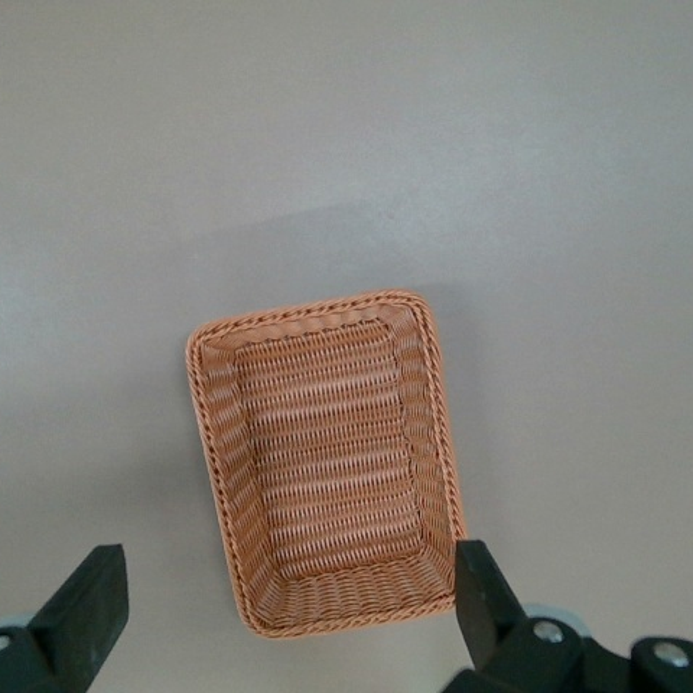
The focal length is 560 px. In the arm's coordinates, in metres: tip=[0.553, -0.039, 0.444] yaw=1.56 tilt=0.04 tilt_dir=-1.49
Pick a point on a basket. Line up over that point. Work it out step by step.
Basket: pixel (319, 404)
Where the gripper would land: (329, 356)
Offset right in the picture ≈ -0.011 m
Offset up in the picture ≈ -0.053 m
Picture right, in the arm's axes = (cos(yaw), sin(yaw)) = (cos(1.56), sin(1.56)) = (0.011, 1.000)
Picture up, in the arm's axes = (-sin(yaw), cos(yaw)) = (-1.000, 0.011)
Move = offset right × picture right + offset up × picture up = -0.011 × (0.011, 1.000) + (-0.053) × (-1.000, 0.011) = (0.053, -0.012) m
Goal = tip + move = (0.553, -0.039) + (0.053, -0.012) = (0.606, -0.051) m
Distance to move = √(0.053² + (-0.012)²) = 0.054 m
Lined up to begin with (within 0.02 m)? 0.054 ≥ 0.02, so no
